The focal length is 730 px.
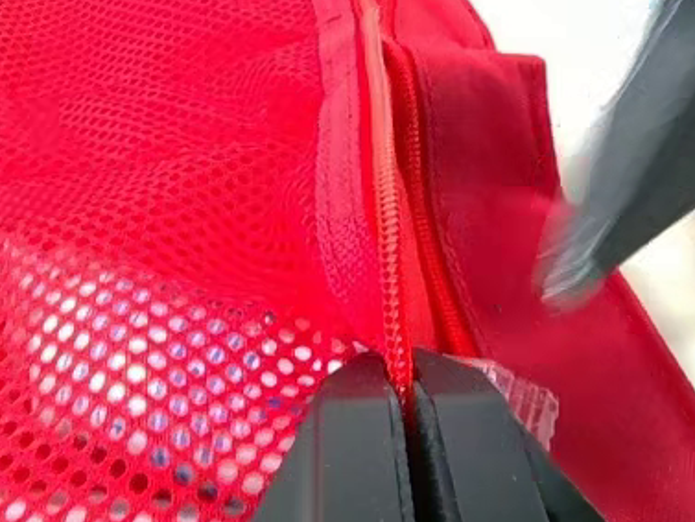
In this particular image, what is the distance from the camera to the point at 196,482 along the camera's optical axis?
3.87 inches

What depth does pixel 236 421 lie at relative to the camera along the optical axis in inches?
4.04

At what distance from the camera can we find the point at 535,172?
0.558ft

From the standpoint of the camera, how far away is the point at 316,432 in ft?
0.236

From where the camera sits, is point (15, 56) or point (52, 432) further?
point (15, 56)

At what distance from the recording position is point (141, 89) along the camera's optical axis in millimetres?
166

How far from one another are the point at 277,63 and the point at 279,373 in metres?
0.086

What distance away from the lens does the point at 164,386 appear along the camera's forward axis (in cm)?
10.7

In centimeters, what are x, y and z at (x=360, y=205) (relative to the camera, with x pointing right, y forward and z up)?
(0.2, 12.4, 0.9)

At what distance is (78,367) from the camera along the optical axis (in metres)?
0.110

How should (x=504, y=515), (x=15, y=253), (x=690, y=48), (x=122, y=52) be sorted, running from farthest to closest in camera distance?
(x=122, y=52) → (x=15, y=253) → (x=690, y=48) → (x=504, y=515)

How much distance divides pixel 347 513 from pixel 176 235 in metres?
0.075

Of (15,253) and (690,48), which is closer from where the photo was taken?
(690,48)

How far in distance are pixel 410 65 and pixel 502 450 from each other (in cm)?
10.5

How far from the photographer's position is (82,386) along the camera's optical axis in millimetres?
108

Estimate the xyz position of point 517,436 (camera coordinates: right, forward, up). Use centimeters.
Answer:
(1.7, 7.2, -1.8)

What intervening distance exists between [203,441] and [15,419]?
0.030 meters

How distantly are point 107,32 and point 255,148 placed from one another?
70mm

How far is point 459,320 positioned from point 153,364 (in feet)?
0.187

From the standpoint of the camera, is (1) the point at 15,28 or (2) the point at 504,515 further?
(1) the point at 15,28

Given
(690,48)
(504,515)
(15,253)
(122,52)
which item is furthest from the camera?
(122,52)

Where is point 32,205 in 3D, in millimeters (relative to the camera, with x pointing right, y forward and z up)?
(-60, 135, 10)

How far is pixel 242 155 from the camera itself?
5.51 inches
